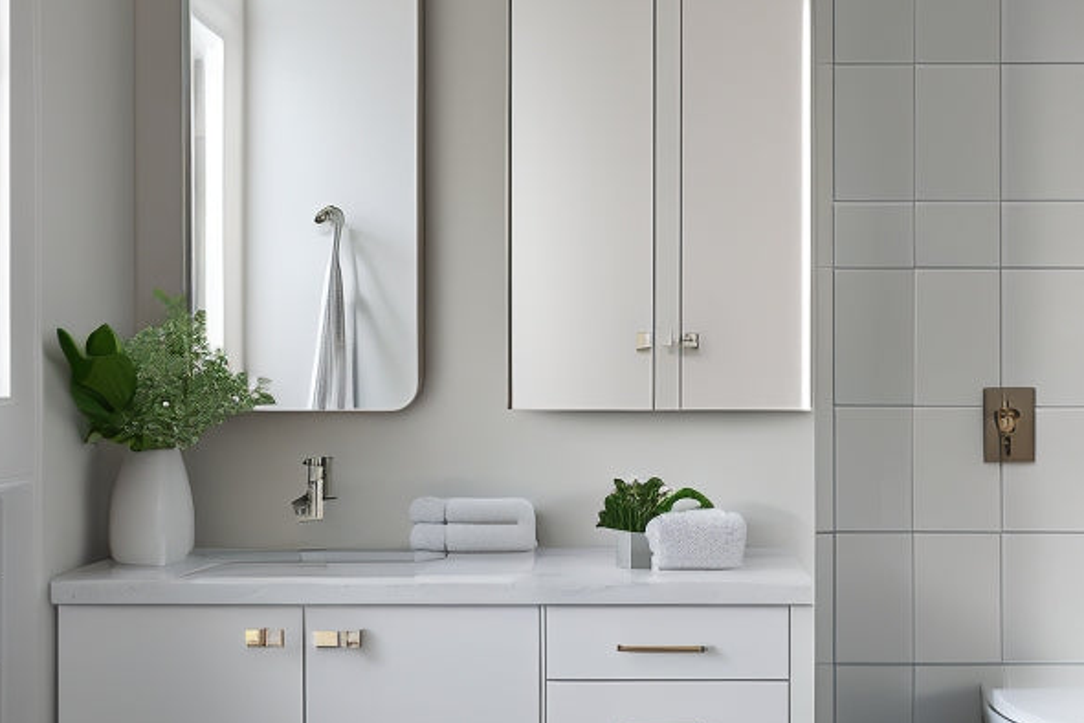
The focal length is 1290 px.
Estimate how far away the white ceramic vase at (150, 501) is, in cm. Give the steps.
Opposite edges: (150, 450), (150, 567)
Physical size ≈ 20.0 cm
Size in pixels = 567 − 450 = 117 px
Depth = focal length × physical size / size in pixels = 1290 × 20.0 / 117 = 220.5 cm
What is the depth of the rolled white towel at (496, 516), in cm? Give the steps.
Opposite edges: (444, 508), (536, 515)
Physical size ≈ 16.5 cm
Size in pixels = √((536 − 444)² + (515 − 508)²) = 92 px
Depth = focal length × physical size / size in pixels = 1290 × 16.5 / 92 = 231.4 cm
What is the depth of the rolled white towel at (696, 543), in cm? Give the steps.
Opposite edges: (646, 538), (747, 538)
Physical size ≈ 16.9 cm
Size in pixels = 747 − 646 = 101 px
Depth = focal length × physical size / size in pixels = 1290 × 16.9 / 101 = 215.9 cm
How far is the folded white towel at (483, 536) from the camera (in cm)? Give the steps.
Opposite edges: (444, 538), (537, 538)
Physical size ≈ 16.5 cm
Size in pixels = 537 − 444 = 93 px
Depth = focal length × physical size / size in pixels = 1290 × 16.5 / 93 = 228.9 cm
